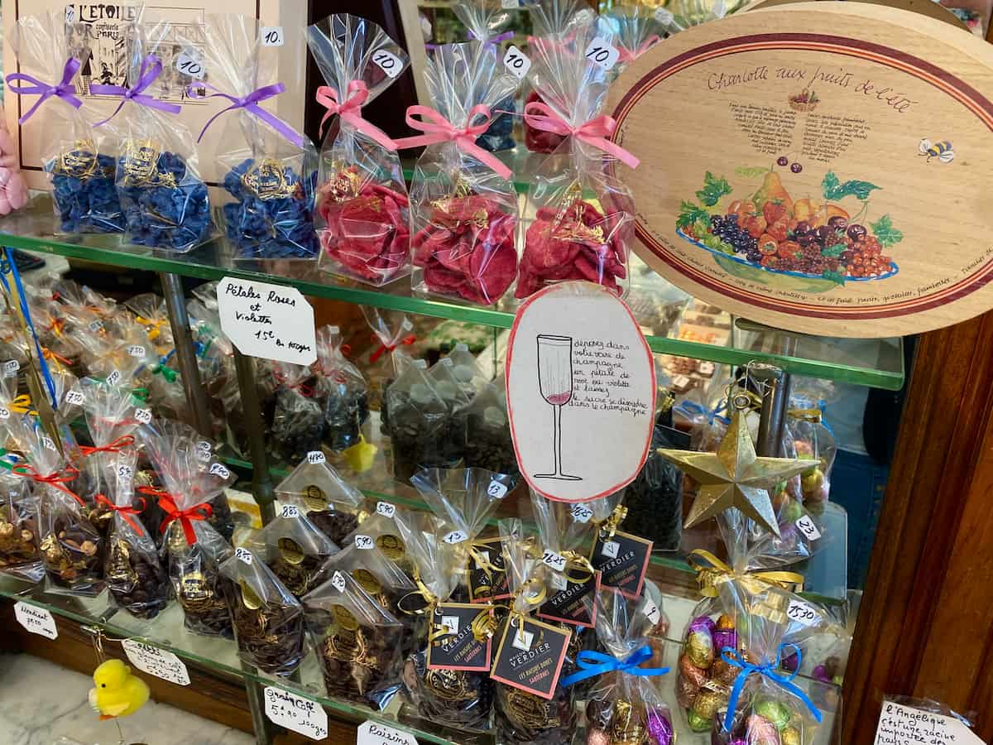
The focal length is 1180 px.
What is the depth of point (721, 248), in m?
0.871
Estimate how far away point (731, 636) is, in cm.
108.1
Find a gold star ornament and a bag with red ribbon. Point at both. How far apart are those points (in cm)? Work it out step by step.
Gold star ornament: pixel (736, 476), depth: about 95.2 cm
Bag with red ribbon: pixel (576, 170), depth: about 90.2 cm
Gap in the image plane: about 27.2 cm
Depth gap = 95.2 - 90.2 = 5.0 cm
Distance = sqrt(gap in the image plane^2 + depth gap^2) = sqrt(27.2^2 + 5.0^2) = 27.7 cm
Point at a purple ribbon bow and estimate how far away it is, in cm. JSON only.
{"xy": [250, 108], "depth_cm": 101.6}
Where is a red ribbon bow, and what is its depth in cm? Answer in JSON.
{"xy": [580, 132], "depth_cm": 88.4}
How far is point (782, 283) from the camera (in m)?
0.861
